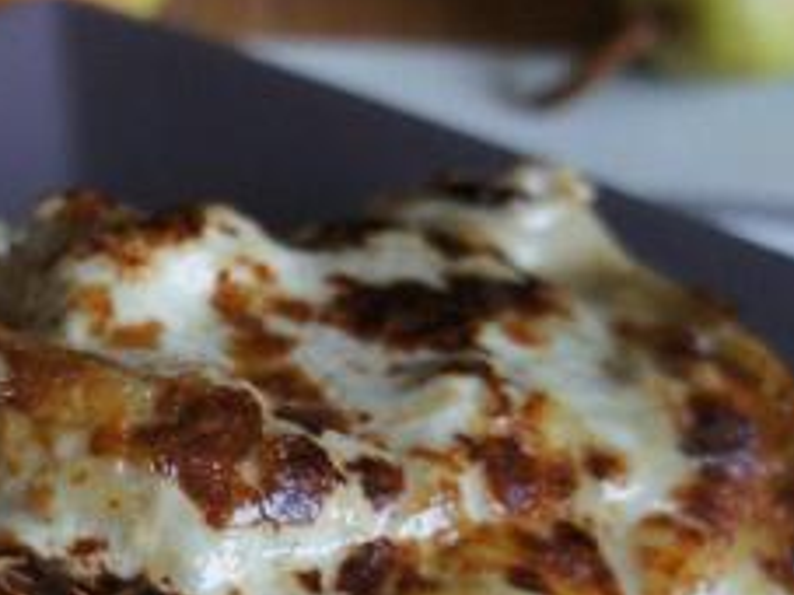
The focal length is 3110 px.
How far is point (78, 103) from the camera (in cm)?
44.7
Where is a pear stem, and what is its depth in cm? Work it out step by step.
Location: (606, 61)
Endpoints: (540, 110), (662, 22)
Span in the image = √((662 − 540)² + (110 − 22)²) = 150 px
Actual span ≈ 2.5 cm
Distance from the camera = focal length × actual span ÷ span in the image = 3110 × 2.5 ÷ 150 = 51.8 cm
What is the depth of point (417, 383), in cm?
35.8
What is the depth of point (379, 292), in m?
0.371
